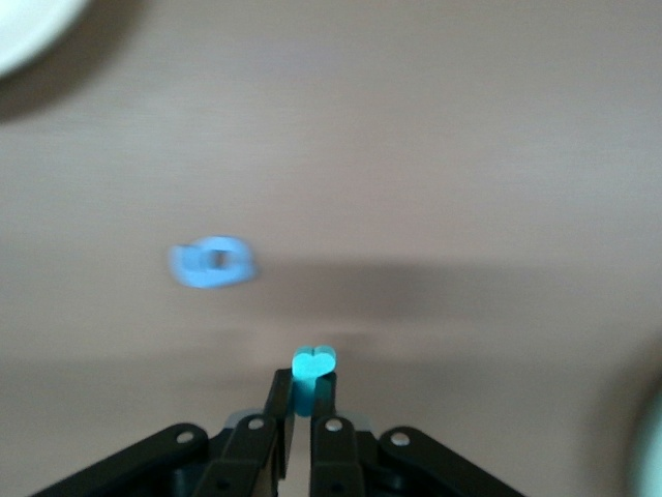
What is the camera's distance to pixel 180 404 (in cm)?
21.0

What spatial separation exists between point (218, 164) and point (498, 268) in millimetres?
160

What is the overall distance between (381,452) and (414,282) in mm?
120

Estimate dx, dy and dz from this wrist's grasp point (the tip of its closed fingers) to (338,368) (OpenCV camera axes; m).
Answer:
(0.014, 0.004, 0.054)

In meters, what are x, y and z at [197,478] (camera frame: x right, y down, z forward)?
(-0.036, 0.061, 0.105)

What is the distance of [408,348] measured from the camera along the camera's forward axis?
221mm

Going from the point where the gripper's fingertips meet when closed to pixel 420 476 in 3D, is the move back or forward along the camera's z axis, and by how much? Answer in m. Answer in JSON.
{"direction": "back", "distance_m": 0.068}

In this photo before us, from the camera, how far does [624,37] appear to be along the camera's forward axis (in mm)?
216

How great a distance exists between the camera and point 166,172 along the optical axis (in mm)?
199

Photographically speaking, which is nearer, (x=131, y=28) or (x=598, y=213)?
(x=131, y=28)

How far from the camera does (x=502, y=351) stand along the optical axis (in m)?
0.227

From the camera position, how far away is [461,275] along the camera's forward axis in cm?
22.0

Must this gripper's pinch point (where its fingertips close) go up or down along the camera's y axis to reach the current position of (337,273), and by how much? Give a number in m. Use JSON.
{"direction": "up", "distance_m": 0.047}

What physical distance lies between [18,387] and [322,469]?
0.192 meters

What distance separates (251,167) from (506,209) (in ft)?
0.455

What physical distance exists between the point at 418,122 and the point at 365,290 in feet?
0.304

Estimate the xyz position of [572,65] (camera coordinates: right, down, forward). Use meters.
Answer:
(0.129, -0.100, 0.215)

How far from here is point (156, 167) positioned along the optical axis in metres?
0.198

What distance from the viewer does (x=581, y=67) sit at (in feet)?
0.706

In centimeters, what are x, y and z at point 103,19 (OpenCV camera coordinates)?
(-11.0, -11.1, 19.0)

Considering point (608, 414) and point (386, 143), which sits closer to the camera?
point (386, 143)

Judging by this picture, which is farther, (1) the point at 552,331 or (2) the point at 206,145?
(1) the point at 552,331

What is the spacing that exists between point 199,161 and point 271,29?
0.245ft

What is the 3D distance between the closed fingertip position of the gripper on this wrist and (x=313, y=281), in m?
0.065

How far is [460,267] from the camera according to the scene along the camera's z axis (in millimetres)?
219
